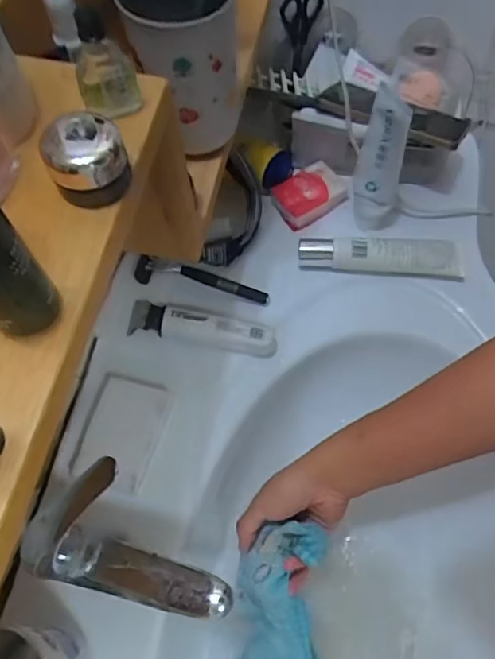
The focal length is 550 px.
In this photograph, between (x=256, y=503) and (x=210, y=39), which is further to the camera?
(x=256, y=503)

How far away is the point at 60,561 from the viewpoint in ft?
1.30

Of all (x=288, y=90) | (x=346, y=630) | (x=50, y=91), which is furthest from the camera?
(x=288, y=90)

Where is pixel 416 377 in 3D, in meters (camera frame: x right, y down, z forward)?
(0.183, 0.052, 0.577)

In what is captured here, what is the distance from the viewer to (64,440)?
534 mm

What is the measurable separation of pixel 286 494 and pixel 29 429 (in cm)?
28.4

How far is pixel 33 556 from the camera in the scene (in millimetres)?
386

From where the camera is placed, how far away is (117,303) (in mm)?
577

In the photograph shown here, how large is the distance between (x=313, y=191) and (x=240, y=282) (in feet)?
0.46

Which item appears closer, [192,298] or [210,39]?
[210,39]

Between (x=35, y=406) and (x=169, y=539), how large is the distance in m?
0.33

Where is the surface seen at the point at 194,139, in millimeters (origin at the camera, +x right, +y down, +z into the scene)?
(-39, -142, 422)

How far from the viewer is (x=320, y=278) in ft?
1.99

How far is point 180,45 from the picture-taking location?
35.1 cm

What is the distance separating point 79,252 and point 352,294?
40.0 cm

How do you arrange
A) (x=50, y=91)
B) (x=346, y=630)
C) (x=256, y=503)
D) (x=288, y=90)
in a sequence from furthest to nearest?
(x=288, y=90) > (x=346, y=630) > (x=256, y=503) > (x=50, y=91)

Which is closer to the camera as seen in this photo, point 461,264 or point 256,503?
point 256,503

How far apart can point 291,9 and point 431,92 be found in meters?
0.18

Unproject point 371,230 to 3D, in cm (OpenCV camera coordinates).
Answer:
(14.3, -11.3, 62.5)

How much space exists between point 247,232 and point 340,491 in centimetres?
29.3

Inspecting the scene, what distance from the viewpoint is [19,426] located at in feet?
0.71

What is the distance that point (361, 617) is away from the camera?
542 mm

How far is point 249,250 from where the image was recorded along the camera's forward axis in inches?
23.90
